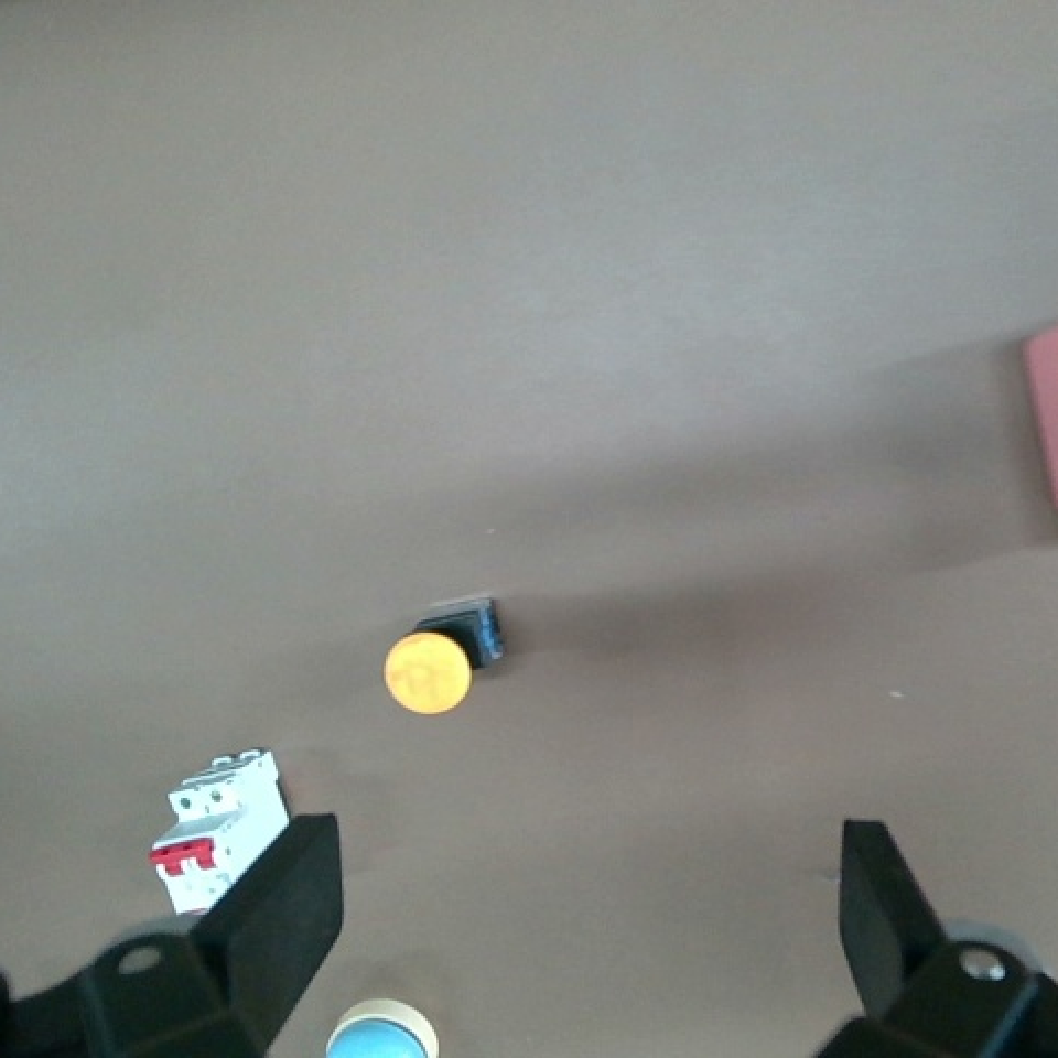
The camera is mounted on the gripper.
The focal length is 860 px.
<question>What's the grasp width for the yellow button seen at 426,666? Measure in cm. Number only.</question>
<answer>4.0</answer>
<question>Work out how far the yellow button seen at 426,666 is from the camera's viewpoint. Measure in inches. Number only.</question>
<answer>15.3</answer>
